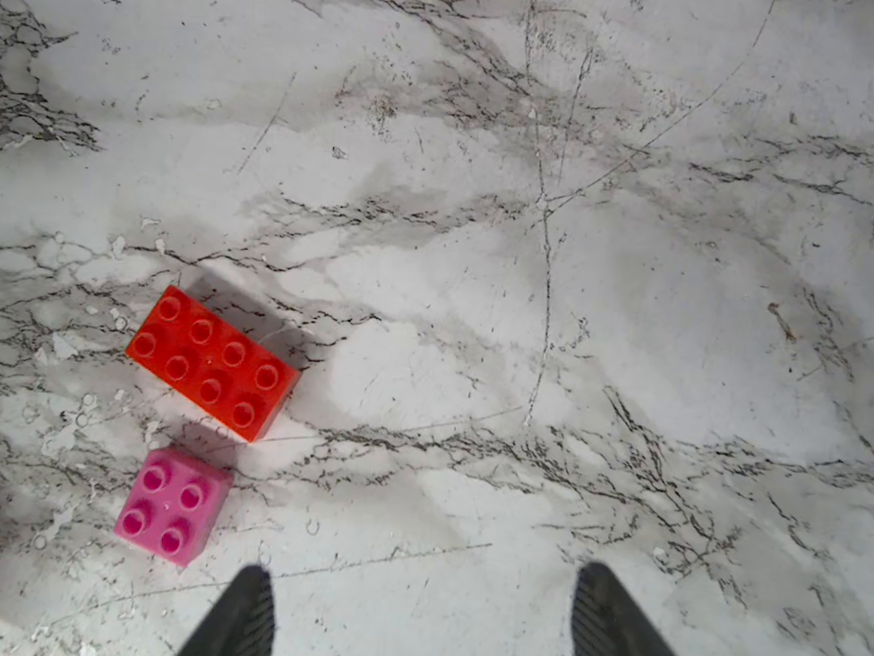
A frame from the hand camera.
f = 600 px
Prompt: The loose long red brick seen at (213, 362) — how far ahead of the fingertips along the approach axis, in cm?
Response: Approx. 14.1 cm.

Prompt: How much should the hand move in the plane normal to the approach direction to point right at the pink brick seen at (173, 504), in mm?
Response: Move the gripper 101 mm left and 96 mm down.

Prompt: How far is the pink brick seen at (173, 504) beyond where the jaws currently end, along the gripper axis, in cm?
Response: I'd say 10.8 cm.

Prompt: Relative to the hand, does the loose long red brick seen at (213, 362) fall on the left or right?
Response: Hmm, left.

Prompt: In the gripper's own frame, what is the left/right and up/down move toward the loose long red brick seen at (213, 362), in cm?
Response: Go 9.0 cm left and 5.7 cm down.

